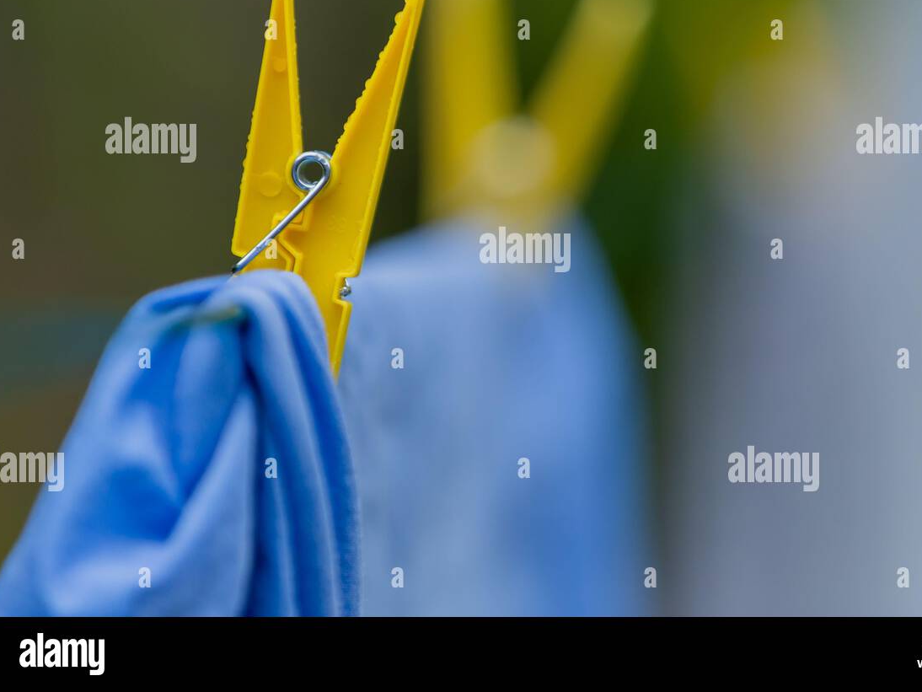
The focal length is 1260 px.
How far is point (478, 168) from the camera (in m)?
0.340
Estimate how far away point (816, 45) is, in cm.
38.2
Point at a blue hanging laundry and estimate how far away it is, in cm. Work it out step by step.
Pixel: (490, 415)
Edge pixels: (451, 222), (533, 614)
Apparent size = √((533 - 451)² + (614 - 222)²) = 400 px
True size ≈ 9.3 cm
Depth = focal length × true size / apparent size = 1260 × 9.3 / 400 = 29.3 cm
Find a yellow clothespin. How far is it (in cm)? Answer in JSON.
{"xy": [318, 181], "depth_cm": 21.4}
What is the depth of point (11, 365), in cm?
31.0
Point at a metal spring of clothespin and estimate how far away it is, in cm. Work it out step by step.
Pixel: (302, 184)
Edge pixels: (235, 273), (326, 152)
Apparent size = √((326 - 235)² + (273 - 152)²) = 151 px
True size ≈ 2.6 cm
Depth = focal length × true size / apparent size = 1260 × 2.6 / 151 = 21.7 cm
